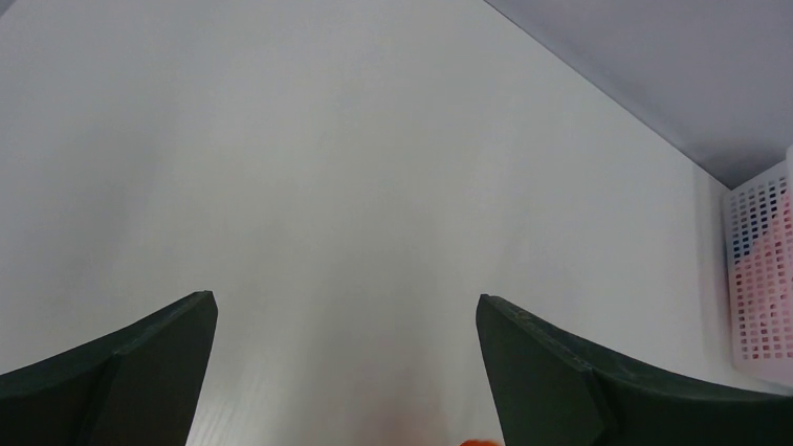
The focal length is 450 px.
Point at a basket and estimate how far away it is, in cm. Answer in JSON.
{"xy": [764, 268], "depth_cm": 60.8}
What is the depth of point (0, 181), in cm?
31.0
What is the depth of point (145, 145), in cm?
35.7
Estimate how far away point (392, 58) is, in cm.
48.5
